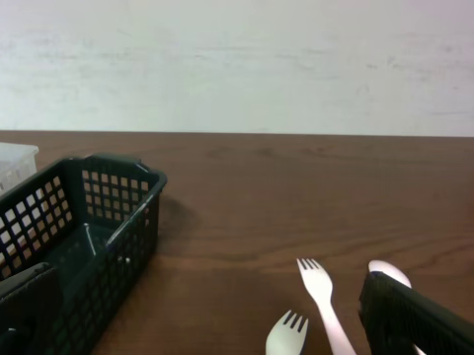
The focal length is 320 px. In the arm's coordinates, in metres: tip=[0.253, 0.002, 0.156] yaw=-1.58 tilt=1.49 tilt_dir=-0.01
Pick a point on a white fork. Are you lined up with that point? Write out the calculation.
White fork: at (317, 282)
Spot straight below the gripper: below the picture
Gap right in the picture ≈ 0.096 m
Gap up in the picture ≈ 0.152 m
Picture right, in the arm's axes = (cos(yaw), sin(yaw)) = (cos(-1.58), sin(-1.58)) = (-0.009, -1.000)
Picture up, in the arm's axes = (-sin(yaw), cos(yaw)) = (1.000, -0.009)
Move = gap right · picture right + gap up · picture up = 0.096 · (-0.009, -1.000) + 0.152 · (1.000, -0.009) = (0.151, -0.097) m
Target = tip + move = (0.253, 0.002) + (0.151, -0.097) = (0.404, -0.095) m
Length of the move = √(0.151² + (-0.097)²) = 0.179 m
Lined up (within 0.02 m)? 0.179 ≥ 0.02, so no
